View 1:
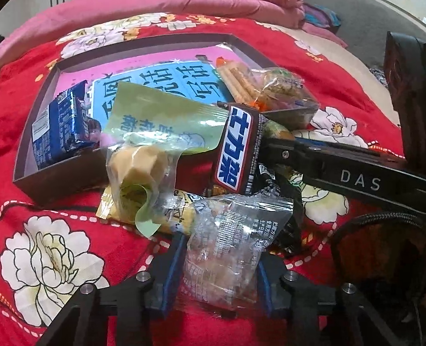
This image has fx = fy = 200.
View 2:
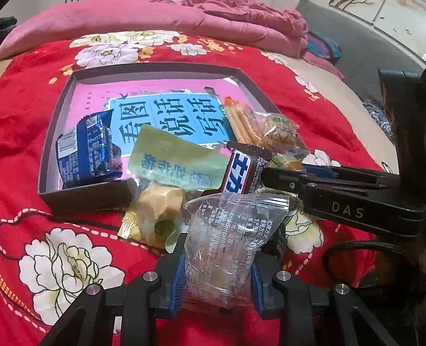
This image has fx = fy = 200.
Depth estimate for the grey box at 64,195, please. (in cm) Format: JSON {"answer_cm": 12.1}
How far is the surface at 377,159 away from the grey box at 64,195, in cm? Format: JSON {"answer_cm": 65.9}
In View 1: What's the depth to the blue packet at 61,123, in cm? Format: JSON {"answer_cm": 10.8}
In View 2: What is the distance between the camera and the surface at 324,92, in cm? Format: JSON {"answer_cm": 58.2}
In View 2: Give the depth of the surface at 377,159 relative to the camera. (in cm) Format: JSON {"answer_cm": 41.4}
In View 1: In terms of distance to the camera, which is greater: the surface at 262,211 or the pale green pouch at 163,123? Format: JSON {"answer": "pale green pouch at 163,123"}
